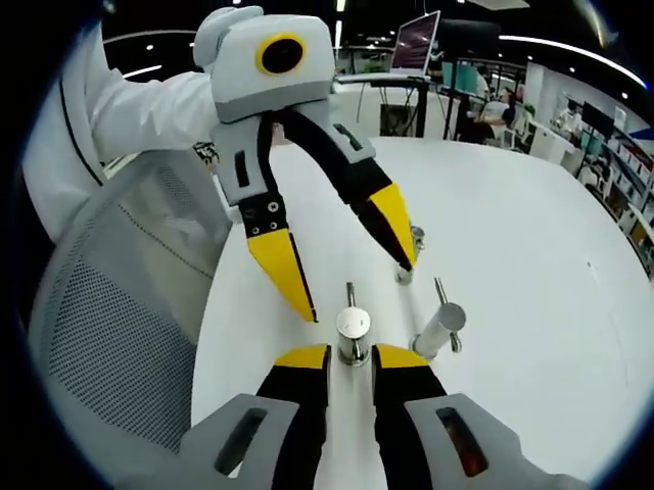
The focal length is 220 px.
the spot at column 401, row 242 range from camera: 11.6 centimetres.
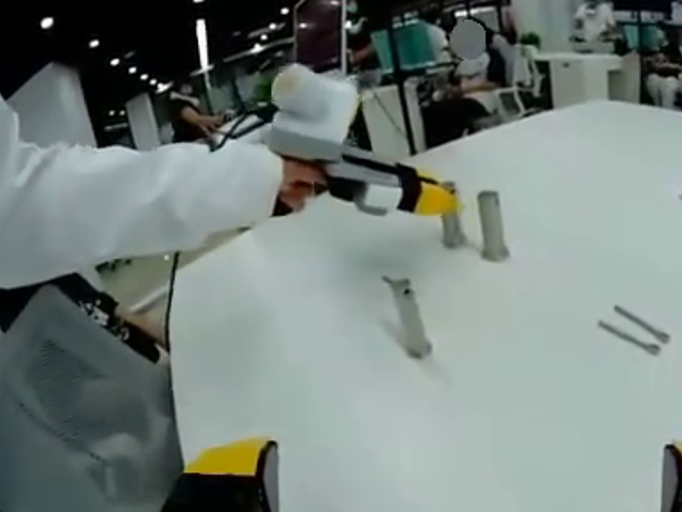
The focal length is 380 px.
the spot at column 291, row 2 range from camera: 435.8 centimetres.
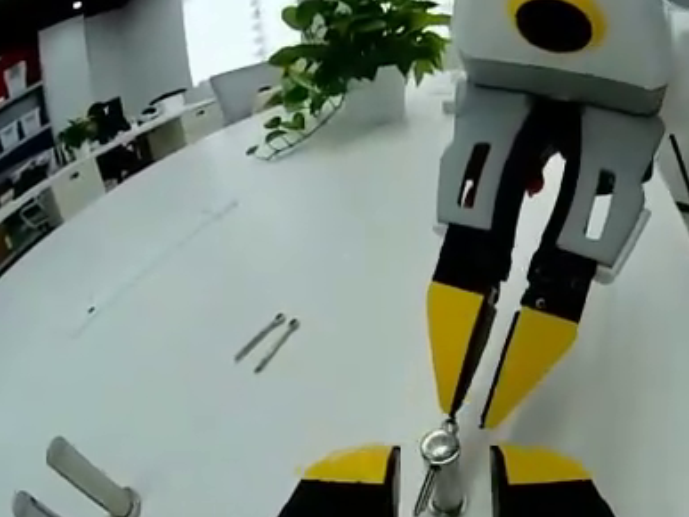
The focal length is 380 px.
the spot at column 652, row 230 range from camera: 29.2 centimetres.
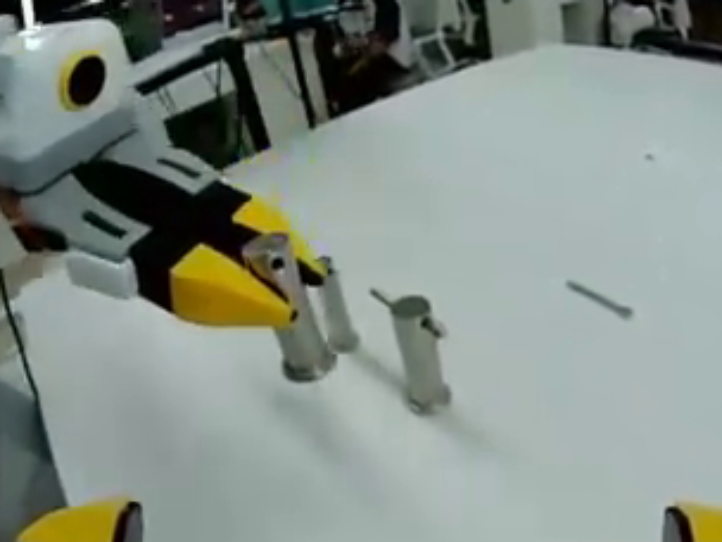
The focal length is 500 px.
the cotter pin at column 336, row 305 range from camera: 30.4 centimetres.
